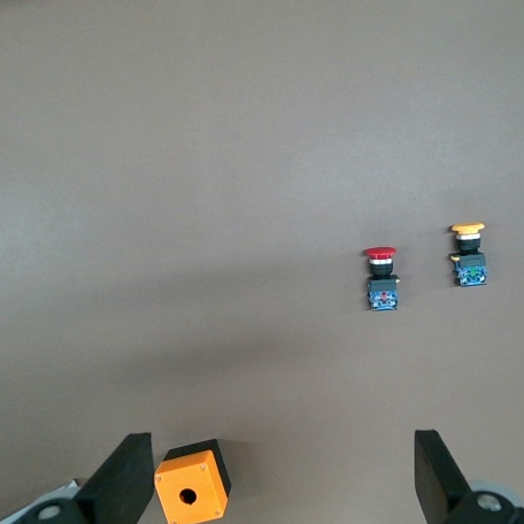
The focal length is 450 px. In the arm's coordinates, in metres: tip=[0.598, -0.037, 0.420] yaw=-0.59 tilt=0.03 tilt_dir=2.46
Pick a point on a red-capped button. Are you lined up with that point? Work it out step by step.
Red-capped button: pixel (377, 253)
Spot straight below the gripper: (310, 286)
Error right in the picture ~ 0.084 m
Error up in the picture ~ 0.043 m
Picture right, in the arm's axes = (cos(yaw), sin(yaw)) = (cos(-0.59), sin(-0.59)) = (0.831, -0.556)
Picture up, in the arm's axes = (-sin(yaw), cos(yaw)) = (0.556, 0.831)
Move = error right * picture right + error up * picture up = 0.084 * (0.831, -0.556) + 0.043 * (0.556, 0.831) = (0.094, -0.011) m
Target = tip + move = (0.598, -0.037) + (0.094, -0.011) = (0.692, -0.048) m
Distance to move = sqrt(0.094**2 + (-0.011)**2) = 0.095 m
Lined up (within 0.02 m)? 0.095 >= 0.02, so no
